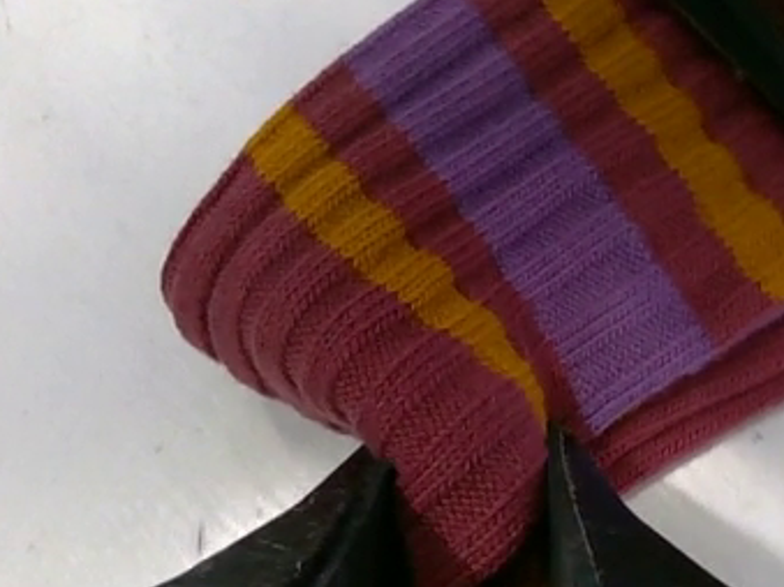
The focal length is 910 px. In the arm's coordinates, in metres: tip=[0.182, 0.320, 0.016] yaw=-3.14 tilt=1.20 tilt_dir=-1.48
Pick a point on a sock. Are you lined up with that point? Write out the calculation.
Sock: at (526, 218)
Spot straight below the gripper: (474, 454)
Error right in the image ≈ 0.012 m
Error up in the image ≈ 0.035 m
Image right, in the arm's axes = (cos(yaw), sin(yaw)) = (cos(-3.14), sin(-3.14)) = (-1.000, -0.002)
Image up, in the arm's axes = (-sin(yaw), cos(yaw)) = (0.002, -1.000)
Move = error right × image right + error up × image up = 0.012 × (-1.000, -0.002) + 0.035 × (0.002, -1.000) = (-0.012, -0.035) m
New position = tip + move = (0.182, 0.320) + (-0.012, -0.035) = (0.170, 0.285) m
Distance to move = √((-0.012)² + (-0.035)²) = 0.037 m
Lined up (within 0.02 m)? 0.037 ≥ 0.02, so no
